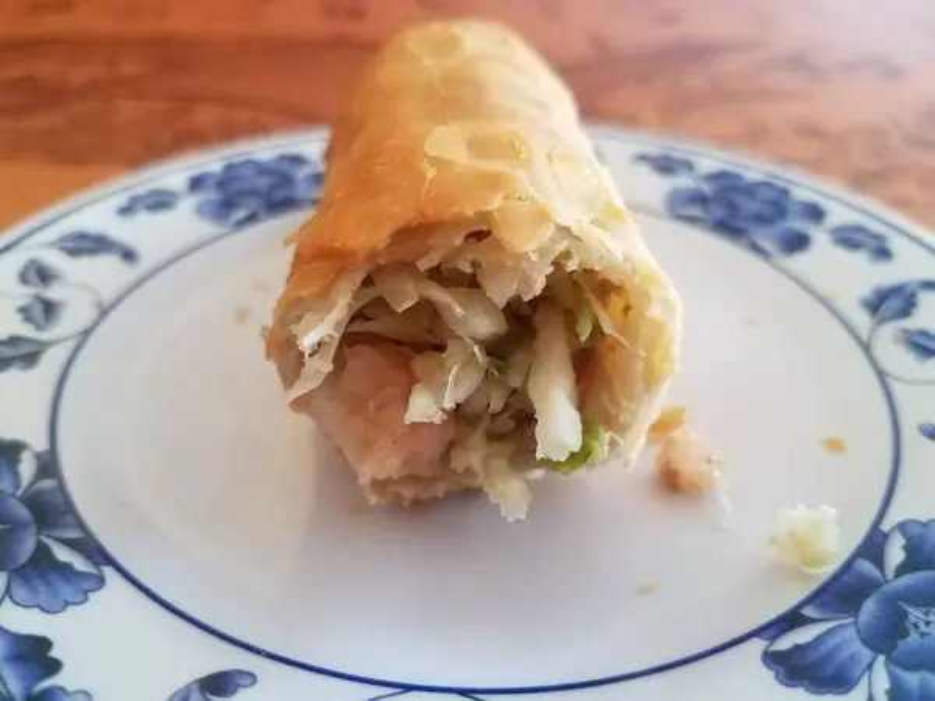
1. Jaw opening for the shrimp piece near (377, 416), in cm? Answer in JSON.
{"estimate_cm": 1.3}
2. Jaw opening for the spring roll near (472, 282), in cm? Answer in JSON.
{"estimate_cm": 4.8}
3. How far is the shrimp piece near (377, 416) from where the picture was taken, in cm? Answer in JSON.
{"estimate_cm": 23.4}
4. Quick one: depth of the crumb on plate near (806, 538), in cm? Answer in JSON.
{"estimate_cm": 22.7}
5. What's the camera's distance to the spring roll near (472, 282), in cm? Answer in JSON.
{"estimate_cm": 22.6}
